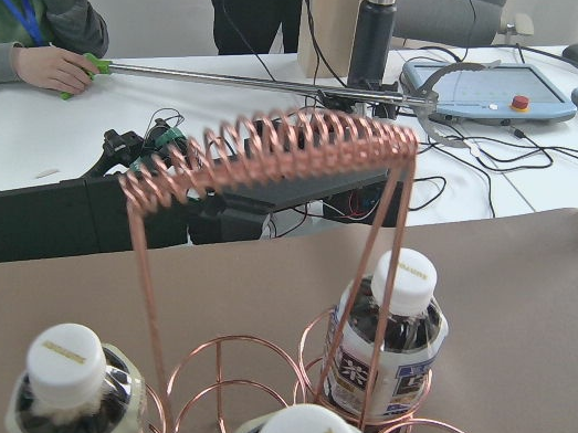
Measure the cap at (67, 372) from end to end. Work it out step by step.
Physical span ~ 3.6 cm
Opposite edges: (56, 325), (76, 405)
Span in pixels = sqrt((76 - 56)**2 + (405 - 325)**2) = 82 px
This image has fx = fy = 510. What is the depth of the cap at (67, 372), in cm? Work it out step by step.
Distance = focal length * physical span / span in pixels = 510 * 3.6 / 82 = 22.4 cm
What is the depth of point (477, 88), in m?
1.042
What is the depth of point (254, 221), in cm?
57.1
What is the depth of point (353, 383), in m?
0.312
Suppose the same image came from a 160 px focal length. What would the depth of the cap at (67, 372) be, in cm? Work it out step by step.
Distance = focal length * physical span / span in pixels = 160 * 3.6 / 82 = 7.0 cm
